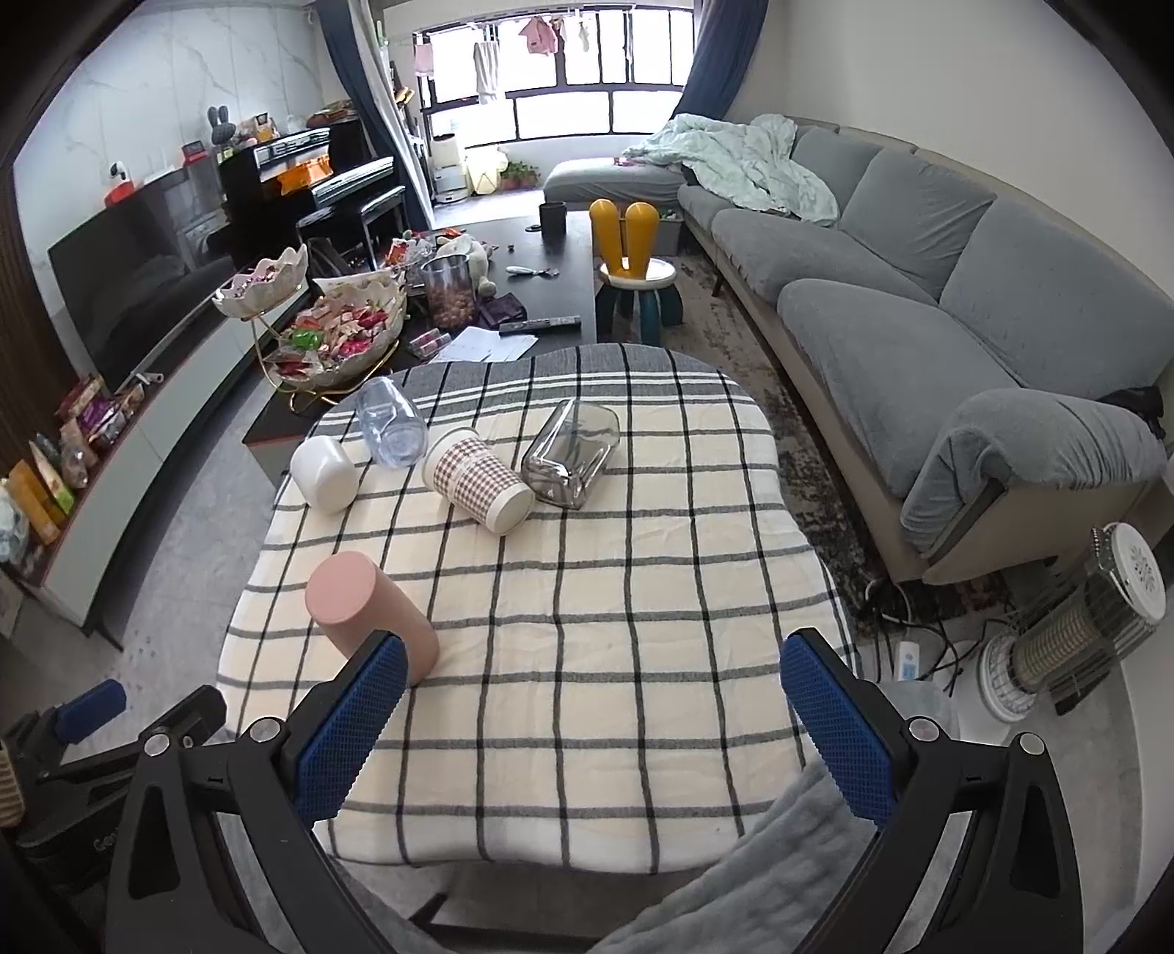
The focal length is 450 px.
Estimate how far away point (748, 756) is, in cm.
27.7
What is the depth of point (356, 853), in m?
0.229
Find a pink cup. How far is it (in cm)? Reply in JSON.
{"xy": [352, 597], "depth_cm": 25.7}
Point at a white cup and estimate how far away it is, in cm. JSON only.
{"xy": [323, 472], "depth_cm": 39.8}
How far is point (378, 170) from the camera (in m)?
2.111
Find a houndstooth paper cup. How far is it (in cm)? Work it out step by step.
Pixel: (462, 468)
Edge pixels: (434, 441), (516, 524)
Size in the image = √((516 - 434)² + (524 - 441)²) = 117 px
Real size ≈ 10.8 cm
Depth = focal length × real size / size in the image = 450 × 10.8 / 117 = 41.5 cm
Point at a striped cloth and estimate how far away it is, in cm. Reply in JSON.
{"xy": [601, 717], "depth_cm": 30.6}
